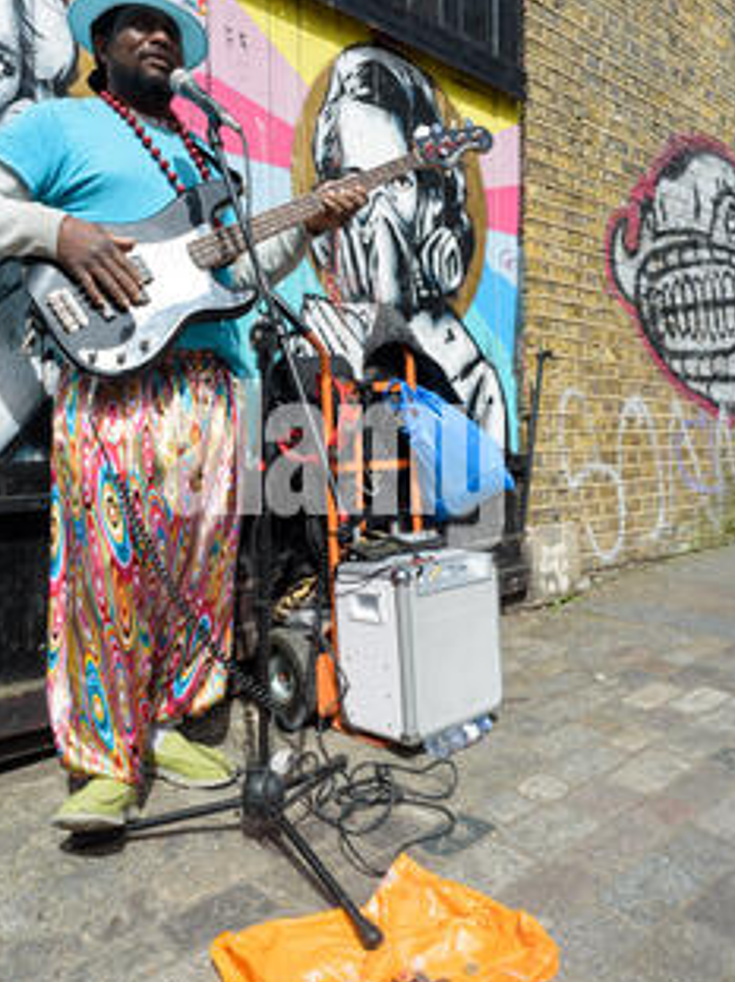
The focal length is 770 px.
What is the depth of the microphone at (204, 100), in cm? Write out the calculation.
Edges: (177, 69), (239, 134)
Real span across the line of sight ≈ 19.8 cm
Span in pixels = √((239 - 177)² + (134 - 69)²) = 90 px
Distance from the camera = focal length · real span / span in pixels = 770 · 19.8 / 90 = 169.4 cm
